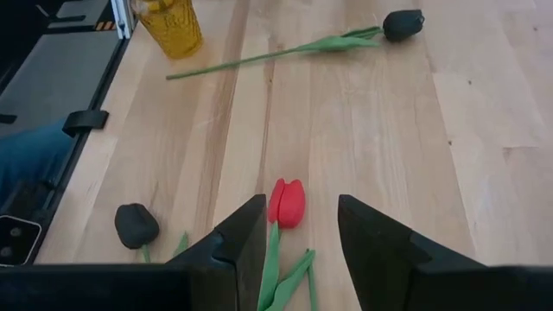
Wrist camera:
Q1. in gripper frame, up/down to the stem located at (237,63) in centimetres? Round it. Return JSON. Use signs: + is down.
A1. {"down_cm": -4}

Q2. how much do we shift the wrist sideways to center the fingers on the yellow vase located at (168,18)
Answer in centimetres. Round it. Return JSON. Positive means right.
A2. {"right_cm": -15}

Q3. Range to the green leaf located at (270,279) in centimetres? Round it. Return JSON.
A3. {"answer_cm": 24}

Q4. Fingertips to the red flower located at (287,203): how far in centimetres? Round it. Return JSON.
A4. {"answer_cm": 14}

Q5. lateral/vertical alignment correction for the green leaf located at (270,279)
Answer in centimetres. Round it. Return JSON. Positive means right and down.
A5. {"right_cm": -2, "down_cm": 12}

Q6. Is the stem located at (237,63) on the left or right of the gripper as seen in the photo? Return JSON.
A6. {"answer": "left"}

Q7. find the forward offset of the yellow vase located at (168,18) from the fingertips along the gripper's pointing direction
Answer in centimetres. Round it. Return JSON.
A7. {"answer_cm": 28}

